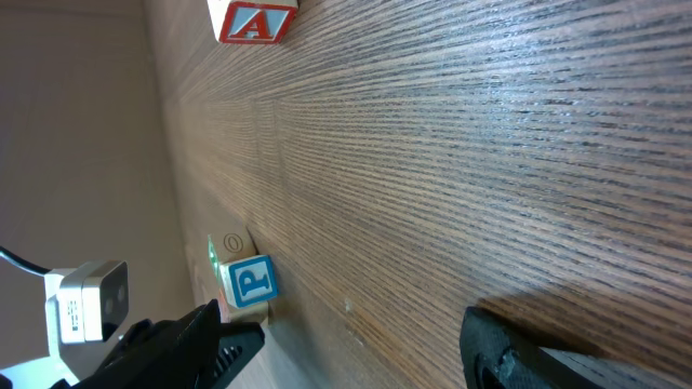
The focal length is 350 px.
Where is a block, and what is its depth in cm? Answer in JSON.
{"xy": [251, 22], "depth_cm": 14.7}
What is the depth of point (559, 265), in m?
0.072
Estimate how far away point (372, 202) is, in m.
0.125
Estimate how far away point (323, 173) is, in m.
0.152
